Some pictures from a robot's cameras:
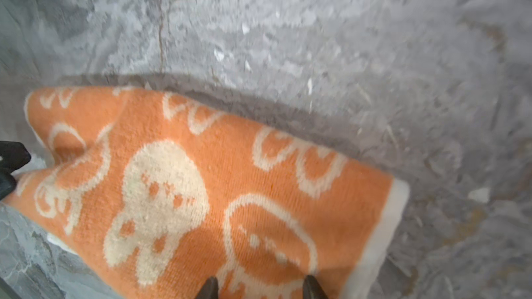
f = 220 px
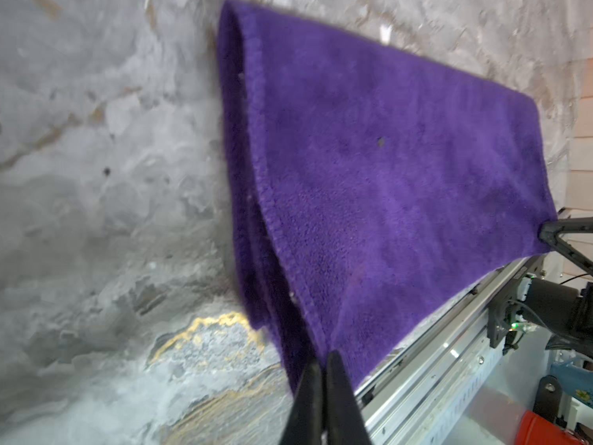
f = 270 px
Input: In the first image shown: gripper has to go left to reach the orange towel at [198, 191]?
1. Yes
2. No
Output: 1. Yes
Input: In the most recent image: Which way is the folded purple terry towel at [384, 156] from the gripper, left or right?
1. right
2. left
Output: 1. right
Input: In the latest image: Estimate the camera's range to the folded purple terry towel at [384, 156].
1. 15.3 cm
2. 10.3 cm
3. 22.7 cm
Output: 1. 15.3 cm
